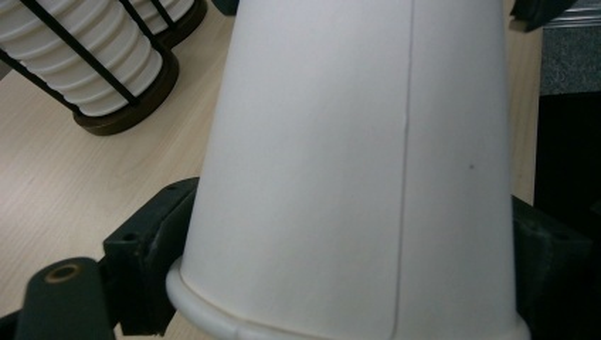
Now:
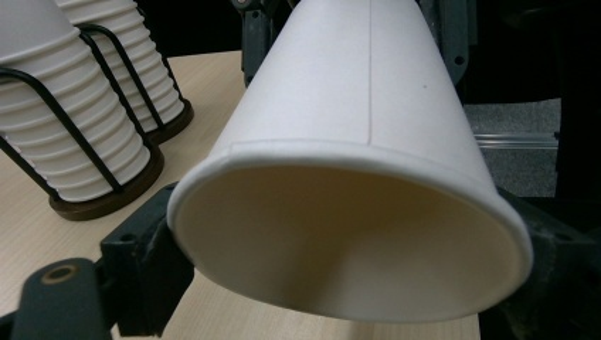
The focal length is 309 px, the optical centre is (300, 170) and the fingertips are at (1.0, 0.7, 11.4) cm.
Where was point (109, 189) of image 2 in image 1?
[125, 101]
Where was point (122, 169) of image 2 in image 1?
[133, 78]
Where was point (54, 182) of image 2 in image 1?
[69, 96]
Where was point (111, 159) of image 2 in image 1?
[118, 68]
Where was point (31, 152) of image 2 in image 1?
[35, 65]
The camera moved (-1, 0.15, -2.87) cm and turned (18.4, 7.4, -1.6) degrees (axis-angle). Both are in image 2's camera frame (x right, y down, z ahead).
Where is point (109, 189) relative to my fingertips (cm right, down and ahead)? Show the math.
In image 1: (125, 101)
Lens distortion: small
With the camera's turn undone = (125, 101) rotated by (-18.4, -7.4, 1.6) degrees = (73, 194)
Disparity in x = 73 - 109 = -36 px
Pixels from centre = 73 - 300 = -227 px
Depth = (focal length · move right - pixels from centre · move ahead) / disparity = (309 · (-1) - (-227) · (-2.87)) / (-36) = (-309 - 651.49) / (-36) = -960.49 / (-36) = 26.7 cm
Right of the camera = (x - centre x) · depth / focal length = (109 - 300) · 26.7 / 309 = -16.5 cm
Down from the camera = (y - centre y) · depth / focal length = (189 - 170) · 26.7 / 309 = 1.6 cm
Offset = (right, down, depth) - fingertips = (-16.5, 1.6, 26.7) - (1.0, 0.7, 11.4) = (-17.5, 0.9, 15.3) cm
Would closing now pinch that exact spot? no
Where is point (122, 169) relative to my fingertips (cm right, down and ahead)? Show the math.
In image 1: (133, 78)
Lens distortion: small
With the camera's turn undone = (133, 78) rotated by (-18.4, -7.4, 1.6) degrees = (88, 171)
Disparity in x = 88 - 122 = -34 px
Pixels from centre = 88 - 300 = -212 px
Depth = (focal length · move right - pixels from centre · move ahead) / disparity = (309 · (-1) - (-212) · (-2.87)) / (-34) = (-309 - 608.44) / (-34) = -917.44 / (-34) = 27.0 cm
Right of the camera = (x - centre x) · depth / focal length = (122 - 300) · 27.0 / 309 = -15.6 cm
Down from the camera = (y - centre y) · depth / focal length = (169 - 170) · 27.0 / 309 = -0.1 cm
Offset = (right, down, depth) - fingertips = (-15.6, -0.1, 27.0) - (1.0, 0.7, 11.4) = (-16.6, -0.8, 15.6) cm
Would closing now pinch that exact spot? no
